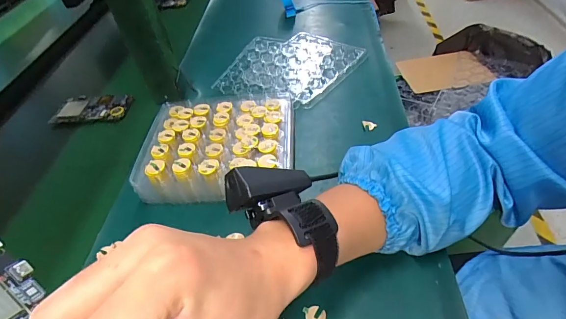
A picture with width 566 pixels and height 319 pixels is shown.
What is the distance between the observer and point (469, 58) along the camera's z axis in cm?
71.5

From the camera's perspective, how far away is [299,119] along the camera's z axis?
0.469m

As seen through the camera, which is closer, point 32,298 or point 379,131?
point 32,298

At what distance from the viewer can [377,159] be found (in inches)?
11.03

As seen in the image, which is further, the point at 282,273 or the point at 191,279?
the point at 282,273

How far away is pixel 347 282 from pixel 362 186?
9.2cm

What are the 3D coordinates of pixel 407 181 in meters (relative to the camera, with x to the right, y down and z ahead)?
(0.100, 0.018, 0.277)

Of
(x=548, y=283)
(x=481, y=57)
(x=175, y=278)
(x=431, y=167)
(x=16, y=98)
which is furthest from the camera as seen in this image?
(x=16, y=98)

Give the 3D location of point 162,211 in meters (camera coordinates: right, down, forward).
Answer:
(-0.134, 0.058, 0.381)

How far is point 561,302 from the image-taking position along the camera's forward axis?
0.401 metres

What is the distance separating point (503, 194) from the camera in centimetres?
30.1

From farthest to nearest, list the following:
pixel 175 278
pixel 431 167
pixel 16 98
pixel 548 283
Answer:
pixel 16 98, pixel 548 283, pixel 431 167, pixel 175 278

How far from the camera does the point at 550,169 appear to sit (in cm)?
26.5

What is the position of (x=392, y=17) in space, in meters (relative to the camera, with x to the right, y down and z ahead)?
(0.705, -0.917, 2.215)

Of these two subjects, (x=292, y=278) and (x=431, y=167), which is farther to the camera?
(x=431, y=167)

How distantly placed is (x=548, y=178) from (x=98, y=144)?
535 mm

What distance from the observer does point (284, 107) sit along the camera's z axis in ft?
1.416

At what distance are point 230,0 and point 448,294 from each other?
749 millimetres

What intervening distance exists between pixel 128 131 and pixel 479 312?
1.787ft

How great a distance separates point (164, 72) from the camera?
1.509 feet

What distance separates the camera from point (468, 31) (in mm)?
723

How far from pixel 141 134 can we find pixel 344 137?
288mm

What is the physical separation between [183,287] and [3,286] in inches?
4.10
